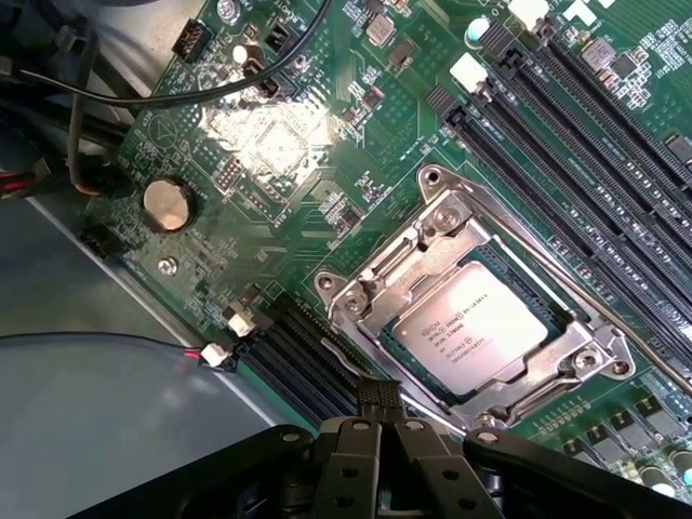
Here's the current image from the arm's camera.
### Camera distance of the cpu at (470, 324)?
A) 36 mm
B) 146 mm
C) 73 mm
B

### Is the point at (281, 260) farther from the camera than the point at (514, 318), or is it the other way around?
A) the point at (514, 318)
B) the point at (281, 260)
B

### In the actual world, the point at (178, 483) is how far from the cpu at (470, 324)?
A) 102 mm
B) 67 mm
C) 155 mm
A

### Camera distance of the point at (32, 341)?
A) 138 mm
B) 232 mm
A

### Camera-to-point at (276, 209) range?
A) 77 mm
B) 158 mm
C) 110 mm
B

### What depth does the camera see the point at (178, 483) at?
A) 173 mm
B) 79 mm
B

